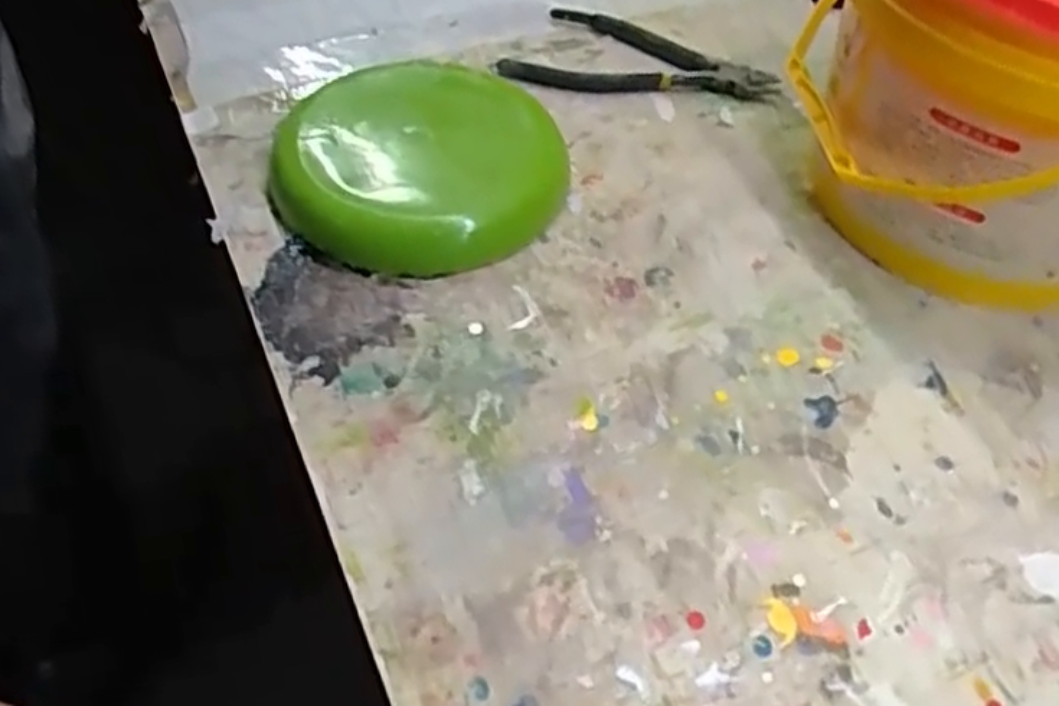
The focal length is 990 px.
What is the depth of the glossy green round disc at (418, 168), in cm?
52.0
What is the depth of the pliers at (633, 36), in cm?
62.2
